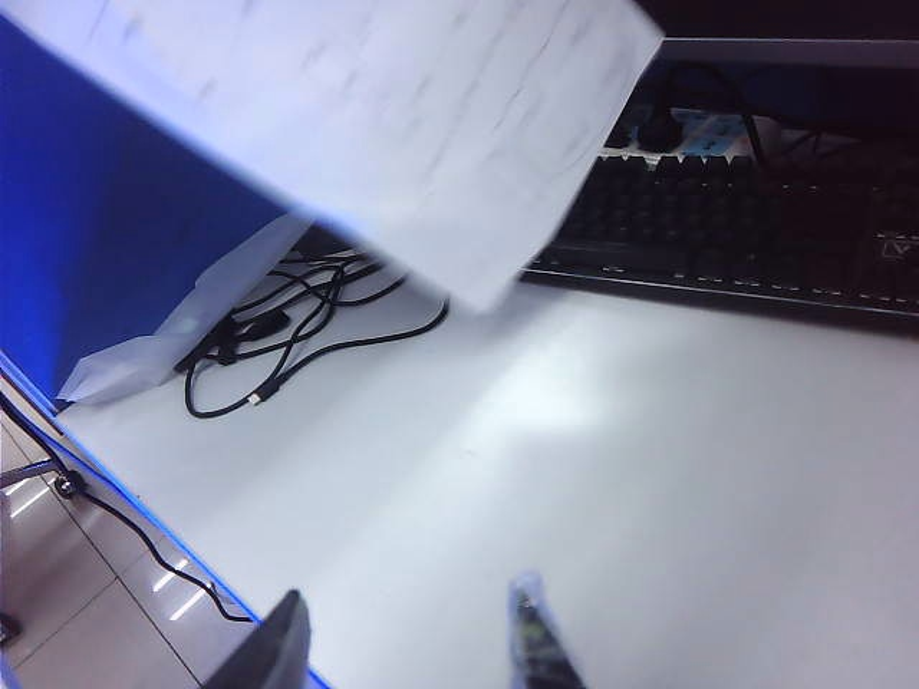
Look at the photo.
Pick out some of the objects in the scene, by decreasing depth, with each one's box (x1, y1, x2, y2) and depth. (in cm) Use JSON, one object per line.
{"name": "black power plug", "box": [638, 108, 684, 152], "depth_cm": 58.1}
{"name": "white power strip", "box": [600, 109, 781, 164], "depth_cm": 57.8}
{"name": "clear plastic bag", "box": [57, 215, 310, 403], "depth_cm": 56.2}
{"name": "black keyboard", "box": [526, 156, 919, 332], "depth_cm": 42.8}

